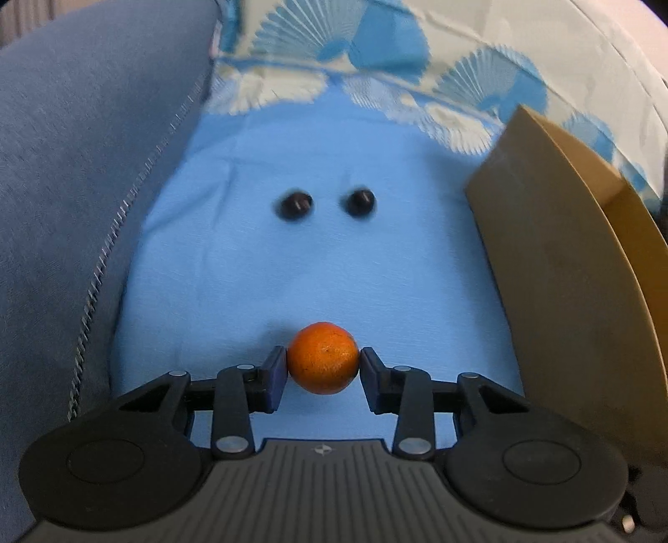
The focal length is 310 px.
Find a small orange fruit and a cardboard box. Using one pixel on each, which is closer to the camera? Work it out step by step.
Small orange fruit: pixel (323, 355), depth ≈ 13.6 cm
Cardboard box: pixel (578, 253), depth ≈ 18.0 cm
Compare the depths: 13.6 < 18.0
Answer: small orange fruit
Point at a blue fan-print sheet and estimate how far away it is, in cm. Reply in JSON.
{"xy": [226, 280], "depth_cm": 21.3}
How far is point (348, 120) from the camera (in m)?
0.356
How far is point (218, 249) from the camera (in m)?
0.223
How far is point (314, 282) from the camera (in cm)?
22.9
